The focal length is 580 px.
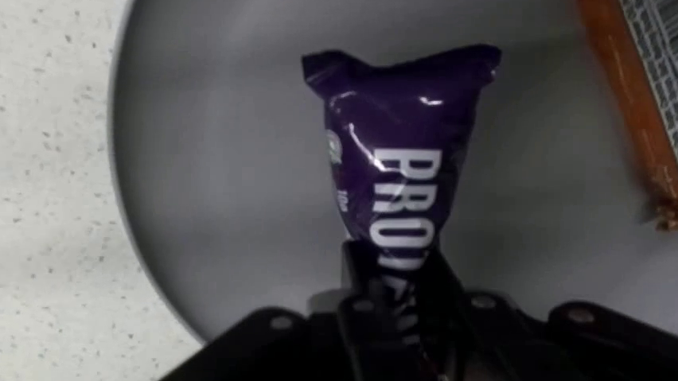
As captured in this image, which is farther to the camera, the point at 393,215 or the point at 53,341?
the point at 53,341

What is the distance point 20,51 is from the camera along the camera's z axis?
20.8 centimetres

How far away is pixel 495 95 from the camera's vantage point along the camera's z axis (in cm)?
22.7

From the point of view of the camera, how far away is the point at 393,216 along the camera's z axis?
0.465 ft

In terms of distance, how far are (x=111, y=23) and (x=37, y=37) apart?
0.028m

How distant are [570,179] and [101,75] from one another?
187mm

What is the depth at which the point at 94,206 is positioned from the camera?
235 mm

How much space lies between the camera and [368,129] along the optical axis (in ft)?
0.440

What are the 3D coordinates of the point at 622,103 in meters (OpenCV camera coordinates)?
(0.103, -0.032, 0.228)

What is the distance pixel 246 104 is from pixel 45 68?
0.249ft

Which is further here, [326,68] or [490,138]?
[490,138]

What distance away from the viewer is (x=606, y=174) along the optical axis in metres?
0.242

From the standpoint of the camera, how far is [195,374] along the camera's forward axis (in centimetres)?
10.1

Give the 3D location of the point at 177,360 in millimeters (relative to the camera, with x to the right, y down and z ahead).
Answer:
(-77, 82, 269)

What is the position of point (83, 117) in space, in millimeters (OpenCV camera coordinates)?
(-99, -29, 220)

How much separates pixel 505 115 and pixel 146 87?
0.445 ft

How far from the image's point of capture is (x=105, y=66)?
213mm

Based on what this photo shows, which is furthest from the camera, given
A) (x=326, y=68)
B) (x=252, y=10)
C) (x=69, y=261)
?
(x=69, y=261)

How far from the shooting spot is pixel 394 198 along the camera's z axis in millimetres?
139

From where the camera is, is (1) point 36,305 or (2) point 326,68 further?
(1) point 36,305

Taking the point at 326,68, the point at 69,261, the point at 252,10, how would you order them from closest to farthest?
the point at 326,68, the point at 252,10, the point at 69,261

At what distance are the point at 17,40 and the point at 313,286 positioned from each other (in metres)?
0.152
